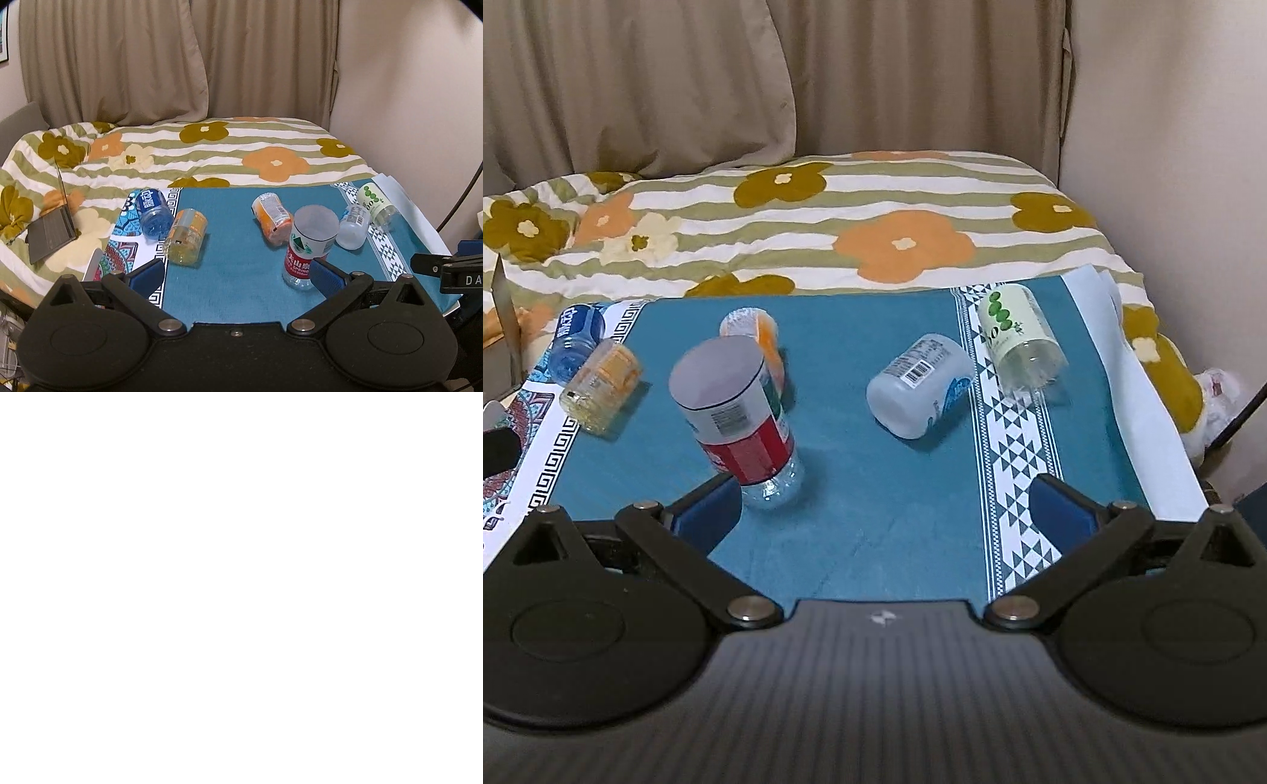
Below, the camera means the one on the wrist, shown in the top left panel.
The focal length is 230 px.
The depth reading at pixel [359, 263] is 36.0 centimetres.
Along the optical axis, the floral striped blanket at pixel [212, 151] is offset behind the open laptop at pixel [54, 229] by 38.4 centimetres.
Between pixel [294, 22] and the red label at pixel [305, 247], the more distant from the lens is pixel [294, 22].
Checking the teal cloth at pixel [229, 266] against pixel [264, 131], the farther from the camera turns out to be pixel [264, 131].
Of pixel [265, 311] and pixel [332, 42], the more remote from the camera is pixel [332, 42].
